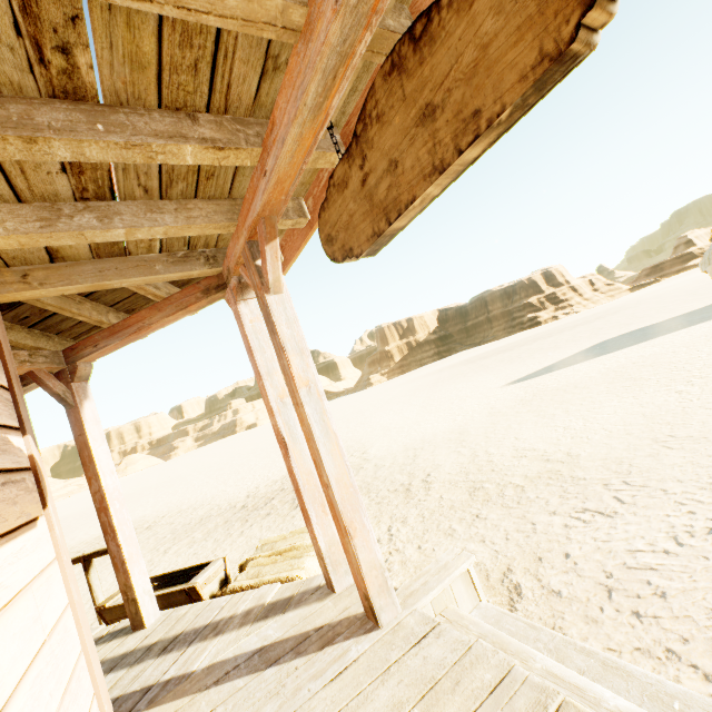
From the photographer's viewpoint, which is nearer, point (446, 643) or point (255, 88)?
point (255, 88)

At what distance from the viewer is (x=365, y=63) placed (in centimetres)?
179

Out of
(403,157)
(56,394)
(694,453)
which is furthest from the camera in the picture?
(694,453)

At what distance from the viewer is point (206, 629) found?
2951 mm

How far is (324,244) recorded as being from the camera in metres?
2.17

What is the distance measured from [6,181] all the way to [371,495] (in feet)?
19.5

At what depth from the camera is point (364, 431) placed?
1503 cm

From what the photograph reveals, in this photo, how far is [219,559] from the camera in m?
4.34

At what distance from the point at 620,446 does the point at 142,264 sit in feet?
18.7

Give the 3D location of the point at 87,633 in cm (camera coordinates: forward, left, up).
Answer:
(218, 164, -170)

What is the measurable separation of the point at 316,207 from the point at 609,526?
142 inches

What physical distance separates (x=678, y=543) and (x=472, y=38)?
3452mm

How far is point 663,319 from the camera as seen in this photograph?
620 inches

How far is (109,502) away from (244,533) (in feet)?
12.7

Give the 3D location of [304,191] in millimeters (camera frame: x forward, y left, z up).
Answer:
(2684, 390, 1237)

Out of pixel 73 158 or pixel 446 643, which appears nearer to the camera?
pixel 73 158

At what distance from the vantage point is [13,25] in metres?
1.18

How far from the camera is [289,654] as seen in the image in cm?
227

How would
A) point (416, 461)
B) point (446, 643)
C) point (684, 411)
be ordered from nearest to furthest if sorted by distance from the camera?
point (446, 643) → point (684, 411) → point (416, 461)

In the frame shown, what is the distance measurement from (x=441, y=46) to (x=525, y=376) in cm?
1418

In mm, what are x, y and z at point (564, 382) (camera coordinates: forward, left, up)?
(10000, -5859, -734)

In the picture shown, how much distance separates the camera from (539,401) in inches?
348

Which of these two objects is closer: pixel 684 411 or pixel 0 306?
pixel 0 306
